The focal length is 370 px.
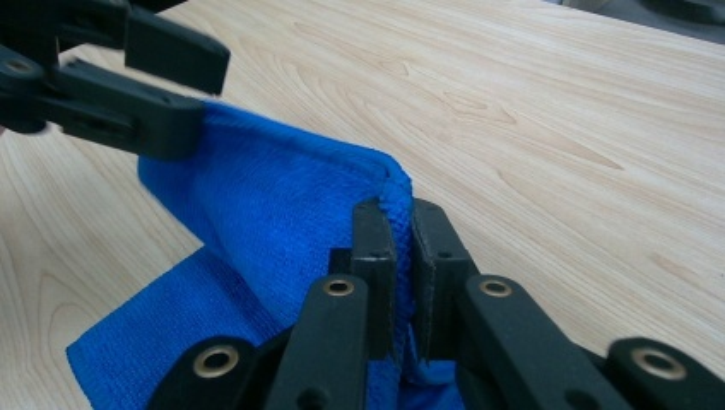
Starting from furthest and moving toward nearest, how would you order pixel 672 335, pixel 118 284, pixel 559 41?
1. pixel 559 41
2. pixel 118 284
3. pixel 672 335

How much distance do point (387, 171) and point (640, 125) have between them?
243 mm

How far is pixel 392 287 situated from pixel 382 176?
34 millimetres

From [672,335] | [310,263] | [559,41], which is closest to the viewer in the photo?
[310,263]

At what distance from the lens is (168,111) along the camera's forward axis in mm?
106

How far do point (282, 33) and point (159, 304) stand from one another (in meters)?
0.30

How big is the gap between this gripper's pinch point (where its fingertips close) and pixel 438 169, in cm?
13.8

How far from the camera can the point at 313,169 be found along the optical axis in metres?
0.10

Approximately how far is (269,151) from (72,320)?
0.549 ft

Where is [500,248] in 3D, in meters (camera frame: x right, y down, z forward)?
(0.075, 0.024, 0.201)

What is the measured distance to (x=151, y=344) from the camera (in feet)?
0.56

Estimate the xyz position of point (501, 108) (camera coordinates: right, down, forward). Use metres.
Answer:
(0.104, -0.071, 0.275)

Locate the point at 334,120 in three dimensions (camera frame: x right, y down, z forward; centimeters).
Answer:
(-2.1, -6.4, 28.1)

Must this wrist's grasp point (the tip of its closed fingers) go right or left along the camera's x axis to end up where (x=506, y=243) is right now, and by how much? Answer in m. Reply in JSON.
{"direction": "right", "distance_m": 0.070}

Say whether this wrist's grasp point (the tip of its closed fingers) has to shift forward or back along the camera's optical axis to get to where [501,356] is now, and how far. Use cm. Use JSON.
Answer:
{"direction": "back", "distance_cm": 5.9}

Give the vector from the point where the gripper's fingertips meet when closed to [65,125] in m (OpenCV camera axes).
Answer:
(-0.100, -0.031, 0.001)

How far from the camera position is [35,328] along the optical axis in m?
0.19

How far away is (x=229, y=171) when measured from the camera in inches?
5.17

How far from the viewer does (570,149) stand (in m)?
0.24

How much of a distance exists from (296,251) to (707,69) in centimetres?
35.7

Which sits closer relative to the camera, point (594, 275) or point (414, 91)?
point (594, 275)

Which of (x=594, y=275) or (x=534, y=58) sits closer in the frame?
(x=594, y=275)

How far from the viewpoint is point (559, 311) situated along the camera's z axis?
0.579ft

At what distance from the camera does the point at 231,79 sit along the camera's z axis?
0.33 meters

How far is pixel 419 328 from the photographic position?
0.263 feet

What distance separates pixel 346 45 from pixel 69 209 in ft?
0.85

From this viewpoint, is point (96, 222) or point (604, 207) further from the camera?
point (96, 222)
